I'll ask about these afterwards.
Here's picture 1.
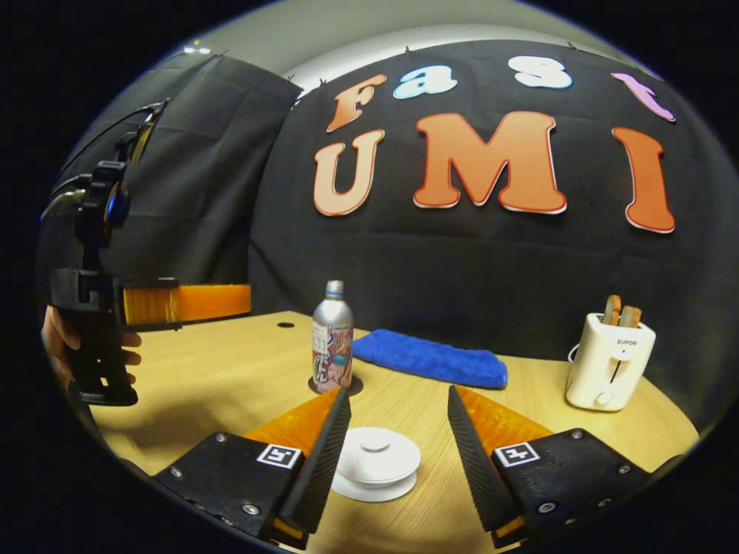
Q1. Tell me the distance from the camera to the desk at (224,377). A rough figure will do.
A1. 0.35 m from the camera.

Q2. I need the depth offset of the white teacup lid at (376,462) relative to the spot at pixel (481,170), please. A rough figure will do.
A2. About -0.33 m.

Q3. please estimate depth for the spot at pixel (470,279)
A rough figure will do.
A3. About 0.52 m from the camera.

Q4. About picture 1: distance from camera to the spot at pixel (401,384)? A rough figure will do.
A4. 0.39 m.

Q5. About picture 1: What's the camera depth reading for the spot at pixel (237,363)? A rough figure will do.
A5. 0.41 m from the camera.

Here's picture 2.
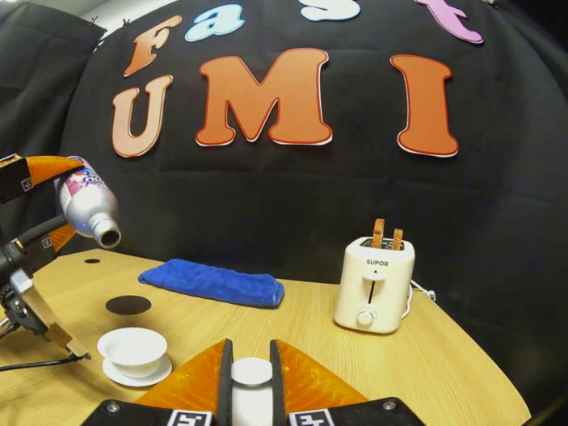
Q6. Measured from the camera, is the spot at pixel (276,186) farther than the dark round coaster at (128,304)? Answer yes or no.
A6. Yes.

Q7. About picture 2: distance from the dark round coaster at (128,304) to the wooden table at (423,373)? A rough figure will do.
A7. Straight line: 0.54 m.

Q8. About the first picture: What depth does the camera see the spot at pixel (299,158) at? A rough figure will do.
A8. Depth: 0.92 m.

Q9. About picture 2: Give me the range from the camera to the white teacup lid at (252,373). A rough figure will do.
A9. Close to 0.10 m.

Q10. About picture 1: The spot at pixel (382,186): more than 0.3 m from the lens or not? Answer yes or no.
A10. Yes.

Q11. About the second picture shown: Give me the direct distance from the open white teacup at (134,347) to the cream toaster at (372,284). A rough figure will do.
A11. roughly 0.34 m

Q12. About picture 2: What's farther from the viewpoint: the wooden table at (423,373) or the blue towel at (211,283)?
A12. The blue towel is deeper.

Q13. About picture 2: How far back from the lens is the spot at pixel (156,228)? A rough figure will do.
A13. Around 0.72 m.

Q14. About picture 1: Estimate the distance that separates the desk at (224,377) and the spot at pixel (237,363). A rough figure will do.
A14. approx 0.06 m

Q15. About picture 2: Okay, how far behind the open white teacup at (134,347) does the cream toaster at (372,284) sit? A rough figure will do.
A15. The cream toaster at (372,284) sits 0.14 m further back.

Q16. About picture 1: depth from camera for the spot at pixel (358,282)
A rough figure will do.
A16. I'd say 0.71 m.

